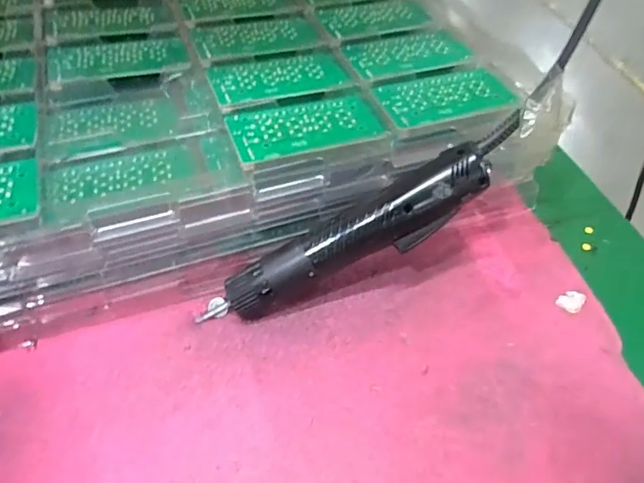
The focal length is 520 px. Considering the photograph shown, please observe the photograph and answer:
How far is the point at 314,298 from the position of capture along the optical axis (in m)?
0.39

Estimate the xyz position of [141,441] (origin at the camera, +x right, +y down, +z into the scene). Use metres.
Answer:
(-0.109, 0.121, 0.318)

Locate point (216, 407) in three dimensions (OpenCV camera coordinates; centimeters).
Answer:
(-6.7, 10.5, 33.2)

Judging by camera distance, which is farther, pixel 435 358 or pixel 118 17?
pixel 118 17

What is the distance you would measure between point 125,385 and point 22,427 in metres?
0.06

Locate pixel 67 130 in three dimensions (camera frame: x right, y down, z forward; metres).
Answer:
(-0.190, -0.083, 0.394)

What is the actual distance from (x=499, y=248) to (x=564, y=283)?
56 millimetres

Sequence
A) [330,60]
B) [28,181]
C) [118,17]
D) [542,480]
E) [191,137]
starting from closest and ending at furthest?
[542,480] < [28,181] < [191,137] < [330,60] < [118,17]

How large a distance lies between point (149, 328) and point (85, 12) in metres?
0.31

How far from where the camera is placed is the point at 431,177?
34.8 centimetres

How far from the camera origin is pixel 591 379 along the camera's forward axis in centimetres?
34.1

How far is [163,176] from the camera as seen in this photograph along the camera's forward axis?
363 mm

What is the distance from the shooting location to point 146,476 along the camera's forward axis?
306mm

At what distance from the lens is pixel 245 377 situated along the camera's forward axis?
345mm

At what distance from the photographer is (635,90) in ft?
6.65

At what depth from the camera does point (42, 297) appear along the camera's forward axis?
1.153 ft

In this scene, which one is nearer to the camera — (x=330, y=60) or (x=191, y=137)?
(x=191, y=137)

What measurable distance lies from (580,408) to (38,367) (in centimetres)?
35.7

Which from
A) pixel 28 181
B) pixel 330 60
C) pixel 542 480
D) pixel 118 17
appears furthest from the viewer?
pixel 118 17

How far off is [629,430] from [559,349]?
0.207 ft

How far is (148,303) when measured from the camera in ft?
1.25

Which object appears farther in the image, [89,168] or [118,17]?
[118,17]

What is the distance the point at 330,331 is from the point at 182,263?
117 mm
